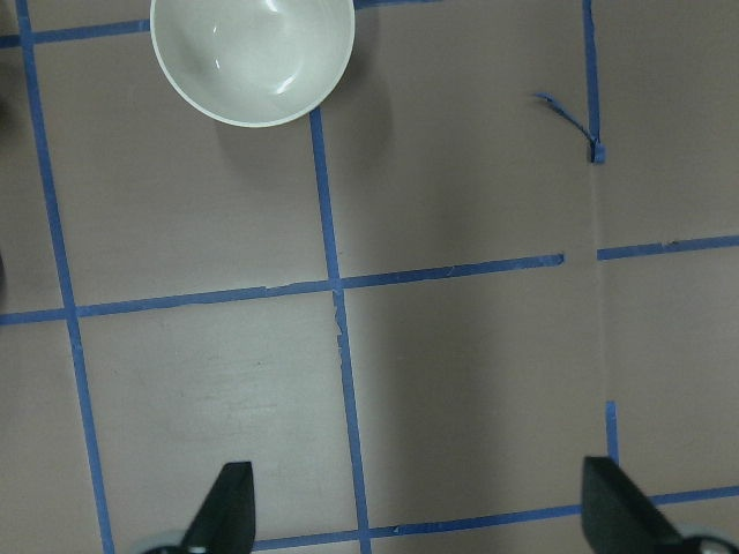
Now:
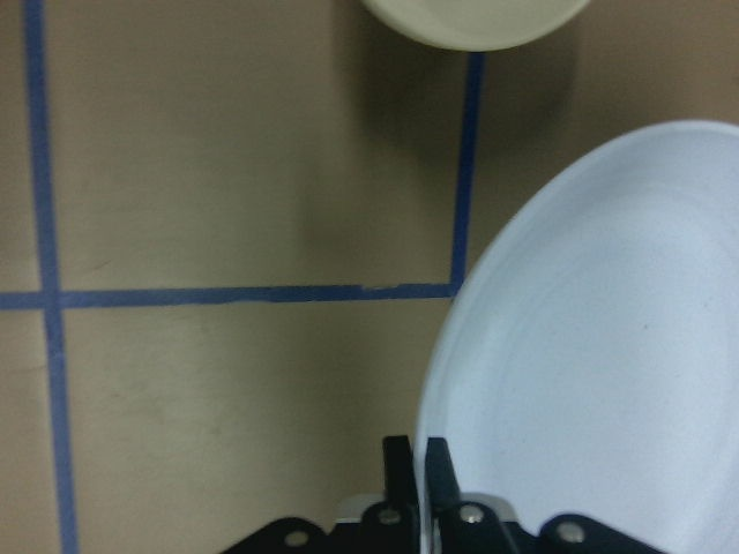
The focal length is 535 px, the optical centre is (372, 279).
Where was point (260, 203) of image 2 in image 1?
[189, 238]
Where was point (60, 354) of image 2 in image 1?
[78, 347]
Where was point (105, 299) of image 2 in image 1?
[101, 309]
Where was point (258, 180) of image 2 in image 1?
[185, 223]
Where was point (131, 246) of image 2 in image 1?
[113, 274]
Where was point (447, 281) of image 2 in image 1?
[326, 277]
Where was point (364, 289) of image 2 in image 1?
[267, 288]
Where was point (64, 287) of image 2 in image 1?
[77, 304]
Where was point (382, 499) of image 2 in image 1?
on the gripper
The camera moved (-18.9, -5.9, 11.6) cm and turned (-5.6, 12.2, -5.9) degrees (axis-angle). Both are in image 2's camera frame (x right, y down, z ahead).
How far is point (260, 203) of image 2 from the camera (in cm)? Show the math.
In image 1: (189, 238)
Lens distortion: small
With the camera's turn undone = (189, 238) rotated by (5.6, -12.2, 5.9) degrees = (55, 150)
Parallax in x = 55 - 260 = -205 px
Pixels from centre = 55 - 372 = -317 px
Depth = (focal length * move right - pixels from centre * move ahead) / parallax = (535 * (-18.9) - (-317) * 11.6) / (-205) = (-10111.5 - (-3677.2)) / (-205) = -6434.3 / (-205) = 31.4 cm
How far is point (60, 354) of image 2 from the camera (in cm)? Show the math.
In image 1: (78, 347)
Lens distortion: small
With the camera's turn undone = (78, 347) rotated by (5.6, -12.2, 5.9) degrees = (-94, 259)
Parallax in x = -94 - 60 = -154 px
Pixels from centre = -94 - 372 = -466 px
Depth = (focal length * move right - pixels from centre * move ahead) / parallax = (535 * (-18.9) - (-466) * 11.6) / (-154) = (-10111.5 - (-5405.6)) / (-154) = -4705.9 / (-154) = 30.6 cm
